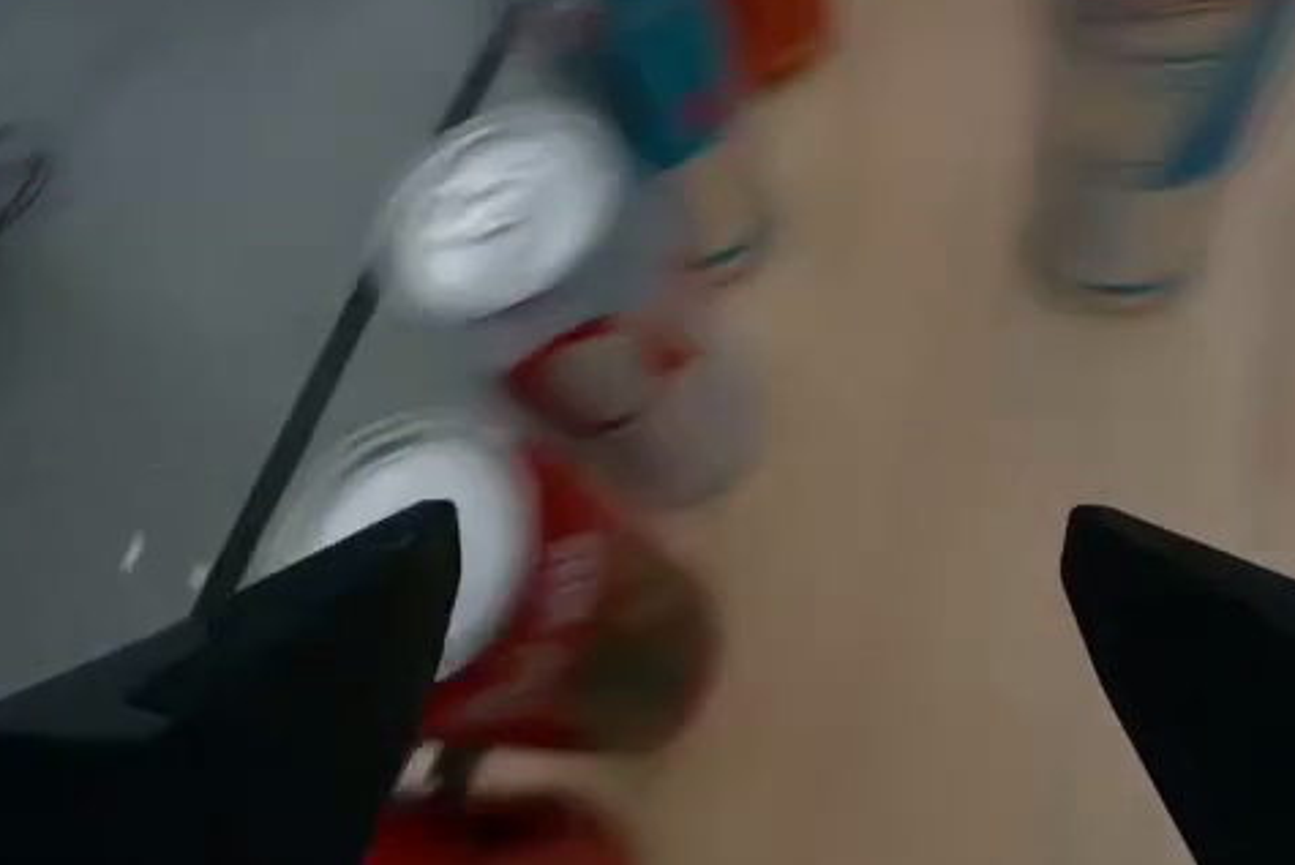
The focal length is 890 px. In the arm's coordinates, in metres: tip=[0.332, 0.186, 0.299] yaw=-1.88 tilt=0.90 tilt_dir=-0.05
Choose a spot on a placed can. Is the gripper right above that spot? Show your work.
Placed can: at (530, 241)
Going straight down, the gripper lands at: (902, 729)
Gap right in the picture ≈ -0.051 m
Gap up in the picture ≈ 0.076 m
Picture right, in the arm's axes = (cos(yaw), sin(yaw)) = (cos(-1.88), sin(-1.88)) = (-0.304, -0.953)
Picture up, in the arm's axes = (-sin(yaw), cos(yaw)) = (0.953, -0.304)
Move = gap right * picture right + gap up * picture up = -0.051 * (-0.304, -0.953) + 0.076 * (0.953, -0.304) = (0.088, 0.025) m
New position = tip + move = (0.332, 0.186) + (0.088, 0.025) = (0.420, 0.211) m
Length of the move = sqrt(0.088^2 + 0.025^2) = 0.091 m
Lined up (within 0.02 m)? 0.091 >= 0.02, so no
